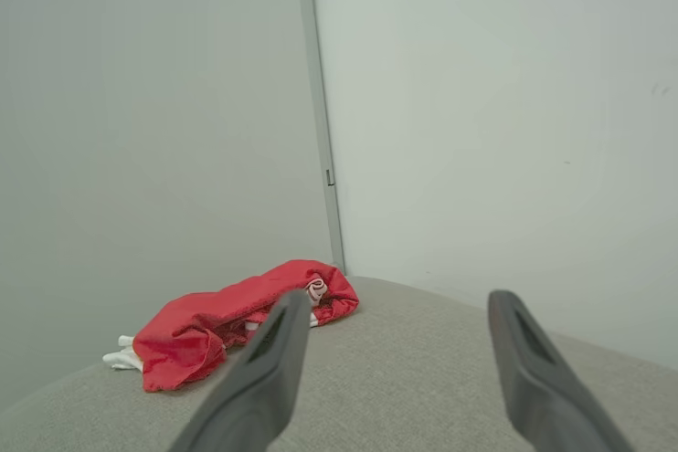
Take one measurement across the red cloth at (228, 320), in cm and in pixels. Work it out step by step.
Physical size ≈ 23.5 cm
Edge pixels: (141, 359), (340, 272)
Apparent size = sqrt((340 - 141)^2 + (359 - 272)^2) = 217 px
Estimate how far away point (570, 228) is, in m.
0.629
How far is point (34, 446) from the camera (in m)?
0.372
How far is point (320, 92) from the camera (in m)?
0.933
